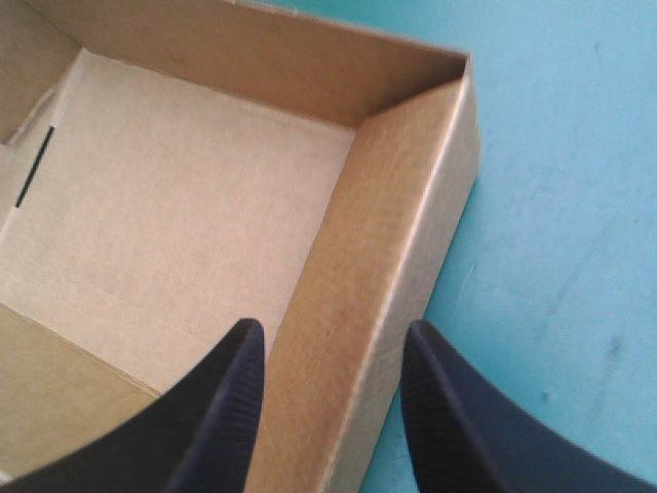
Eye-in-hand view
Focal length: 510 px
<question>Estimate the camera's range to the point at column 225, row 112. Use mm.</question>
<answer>322mm</answer>
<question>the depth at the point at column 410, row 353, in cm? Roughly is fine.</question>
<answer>11cm</answer>
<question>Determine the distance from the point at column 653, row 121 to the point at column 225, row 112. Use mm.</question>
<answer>237mm</answer>
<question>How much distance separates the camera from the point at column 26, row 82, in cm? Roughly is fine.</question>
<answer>35cm</answer>
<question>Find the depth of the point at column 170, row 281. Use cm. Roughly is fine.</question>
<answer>31cm</answer>
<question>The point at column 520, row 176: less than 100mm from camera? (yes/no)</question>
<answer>no</answer>
